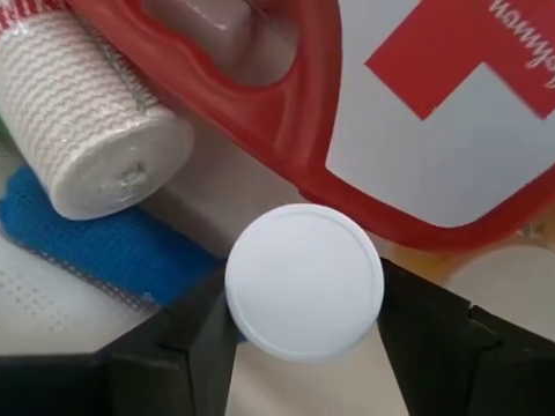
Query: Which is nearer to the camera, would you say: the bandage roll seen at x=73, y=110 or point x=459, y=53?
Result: point x=459, y=53
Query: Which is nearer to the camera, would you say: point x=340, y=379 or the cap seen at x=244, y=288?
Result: cap seen at x=244, y=288
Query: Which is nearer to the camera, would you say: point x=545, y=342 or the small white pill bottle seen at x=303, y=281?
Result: point x=545, y=342
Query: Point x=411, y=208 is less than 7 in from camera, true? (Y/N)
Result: Y
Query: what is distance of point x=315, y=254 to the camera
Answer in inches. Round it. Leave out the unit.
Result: 3
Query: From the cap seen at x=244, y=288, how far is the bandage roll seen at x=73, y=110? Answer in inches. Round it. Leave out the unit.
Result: 3
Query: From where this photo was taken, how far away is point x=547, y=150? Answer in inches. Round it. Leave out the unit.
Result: 3
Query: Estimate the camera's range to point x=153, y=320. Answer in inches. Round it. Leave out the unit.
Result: 3
